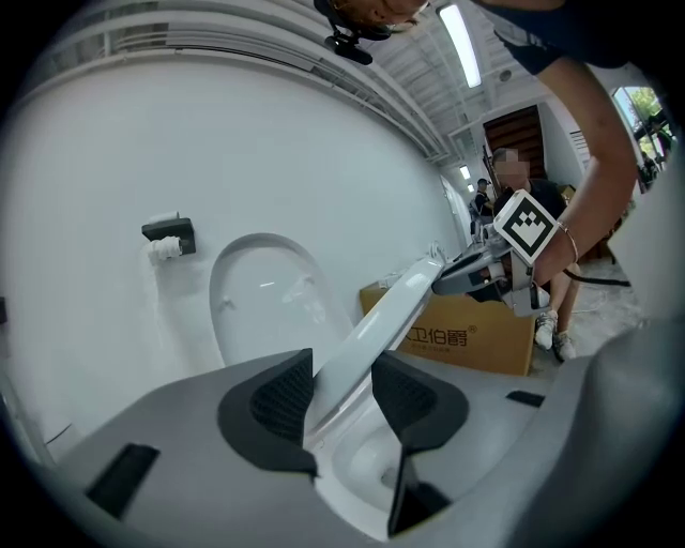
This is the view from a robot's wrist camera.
Check whether the point at (326, 246) lies at a greater depth than the point at (204, 243). yep
Check whether the point at (365, 221) lies at a greater depth than the point at (303, 221). yep
Check whether the point at (316, 195) lies at a greater depth than the point at (261, 213). yep
How long would a straight line from the point at (269, 182) to the point at (261, 213) be (centimetres)? 14.0
